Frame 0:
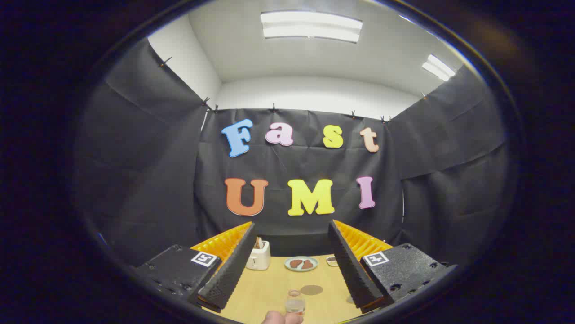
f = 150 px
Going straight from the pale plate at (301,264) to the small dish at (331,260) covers 0.194m.
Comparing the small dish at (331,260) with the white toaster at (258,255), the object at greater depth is the small dish.
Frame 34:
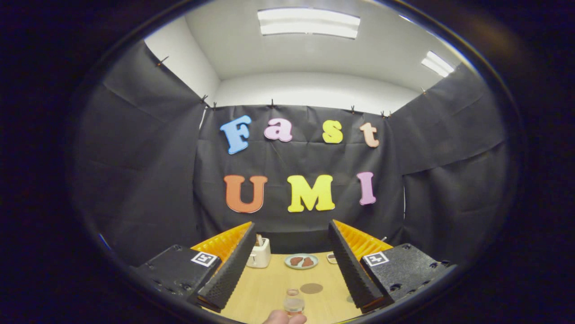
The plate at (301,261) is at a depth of 0.698m.
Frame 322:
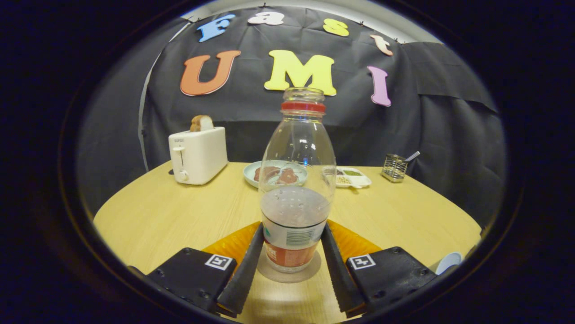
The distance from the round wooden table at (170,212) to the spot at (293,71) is 0.748m.
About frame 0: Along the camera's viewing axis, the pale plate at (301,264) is 0.694m out.
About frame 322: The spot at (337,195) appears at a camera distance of 0.368m.
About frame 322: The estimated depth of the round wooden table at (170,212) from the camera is 0.228m.
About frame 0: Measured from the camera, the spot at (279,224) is 0.943m away.
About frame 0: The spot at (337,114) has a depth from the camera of 1.396m.
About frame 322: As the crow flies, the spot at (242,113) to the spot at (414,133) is 1.131m.
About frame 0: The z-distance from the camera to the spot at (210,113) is 1.192m.
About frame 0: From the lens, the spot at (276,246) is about 0.880m away.
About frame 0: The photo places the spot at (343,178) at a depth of 1.130m.
